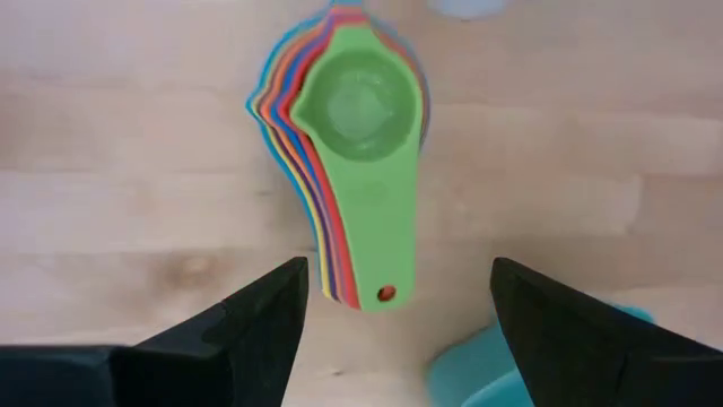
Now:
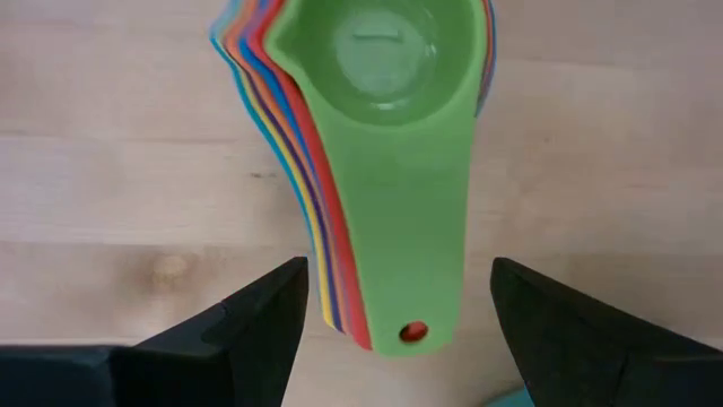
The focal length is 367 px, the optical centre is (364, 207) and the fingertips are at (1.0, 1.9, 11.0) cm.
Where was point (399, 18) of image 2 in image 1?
[369, 93]
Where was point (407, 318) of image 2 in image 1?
[382, 283]
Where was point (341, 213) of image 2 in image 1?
[340, 221]
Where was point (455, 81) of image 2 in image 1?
[405, 132]
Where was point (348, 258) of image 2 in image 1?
[344, 251]
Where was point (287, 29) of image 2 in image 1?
[300, 105]
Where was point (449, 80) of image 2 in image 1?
[400, 131]
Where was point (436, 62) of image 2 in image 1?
[390, 120]
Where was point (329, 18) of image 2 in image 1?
[325, 93]
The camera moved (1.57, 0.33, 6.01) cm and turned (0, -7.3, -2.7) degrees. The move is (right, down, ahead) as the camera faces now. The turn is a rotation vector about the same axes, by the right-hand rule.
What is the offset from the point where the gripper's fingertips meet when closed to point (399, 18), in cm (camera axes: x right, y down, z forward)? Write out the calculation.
Same point in image 1: (369, 93)
Lens distortion: small
With the camera's turn undone = (369, 93) rotated by (0, 7.3, 2.7) degrees = (422, 93)
Parallax in y = 93 − 18 = 75 px
Pixels from centre = 93 − 207 = -114 px
Depth = (focal length × move down − pixels from centre × move ahead) ÷ parallax = (367 × 0.33 − (-114) × 6.01) ÷ 75 = (121.11 − (-685.14)) ÷ 75 = 806.25 ÷ 75 = 10.8 cm
Right of the camera = (x − centre x) × depth ÷ focal length = (399 − 364) × 10.8 ÷ 367 = 1.0 cm
Down from the camera = (y − centre y) × depth ÷ focal length = (18 − 207) × 10.8 ÷ 367 = -5.6 cm
From the fingertips = (right, down, depth) − fingertips = (1.0, -5.6, 10.8) − (1.0, 1.9, 11.0) = (0.0, -7.5, -0.2) cm
Would the fingertips close on that exact spot? no
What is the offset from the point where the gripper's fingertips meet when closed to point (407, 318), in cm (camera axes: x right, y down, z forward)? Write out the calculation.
Same point in image 1: (382, 283)
Lens distortion: small
With the camera's turn undone = (382, 283) rotated by (0, 7.3, 2.7) degrees = (426, 286)
Parallax in y = 286 − 318 = -32 px
Pixels from centre = 286 − 207 = 79 px
Depth = (focal length × move down − pixels from centre × move ahead) ÷ parallax = (367 × 0.33 − 79 × 6.01) ÷ (-32) = (121.11 − 474.79) ÷ (-32) = -353.68 ÷ (-32) = 11.1 cm
Right of the camera = (x − centre x) × depth ÷ focal length = (407 − 364) × 11.1 ÷ 367 = 1.3 cm
Down from the camera = (y − centre y) × depth ÷ focal length = (318 − 207) × 11.1 ÷ 367 = 3.4 cm
From the fingertips = (right, down, depth) − fingertips = (1.3, 3.4, 11.1) − (1.0, 1.9, 11.0) = (0.3, 1.5, 0.1) cm
Would the fingertips close on that exact spot? maybe
